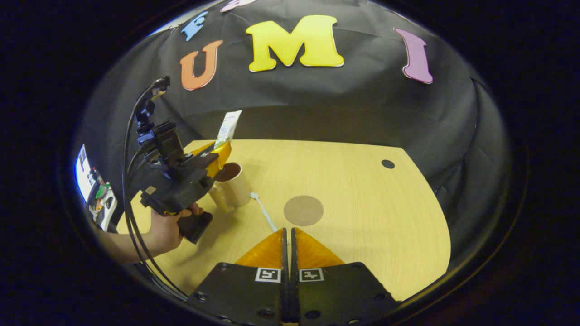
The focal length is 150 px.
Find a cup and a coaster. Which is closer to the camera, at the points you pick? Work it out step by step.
Cup: at (231, 183), depth ≈ 28.8 cm
Coaster: at (303, 210), depth ≈ 32.5 cm
Compare the depths: 28.8 < 32.5
Answer: cup
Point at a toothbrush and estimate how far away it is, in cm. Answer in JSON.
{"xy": [264, 213], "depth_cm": 32.3}
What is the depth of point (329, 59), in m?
0.347
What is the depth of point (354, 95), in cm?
41.0
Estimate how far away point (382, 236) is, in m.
0.238
